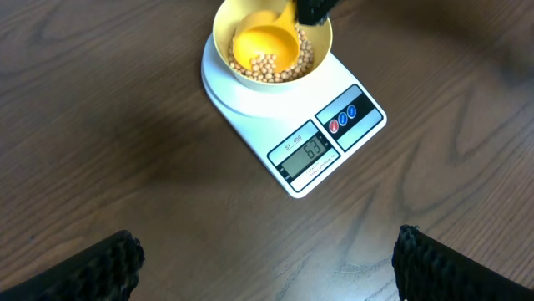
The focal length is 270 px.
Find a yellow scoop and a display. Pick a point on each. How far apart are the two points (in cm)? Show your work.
Yellow scoop: at (265, 33), depth ~ 25.3 cm
Display: at (310, 151), depth ~ 30.6 cm
Difference in the image plane ~ 12.2 cm
Depth difference = 30.6 - 25.3 = 5.3 cm
Distance = sqrt(difference in the image plane**2 + depth difference**2) = sqrt(12.2**2 + 5.3**2) = 13.3 cm
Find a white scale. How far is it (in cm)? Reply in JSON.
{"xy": [304, 125], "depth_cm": 31.0}
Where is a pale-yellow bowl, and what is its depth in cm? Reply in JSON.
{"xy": [225, 21], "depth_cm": 28.3}
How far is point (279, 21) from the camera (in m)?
0.240
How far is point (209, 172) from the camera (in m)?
0.313
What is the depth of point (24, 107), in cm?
32.5
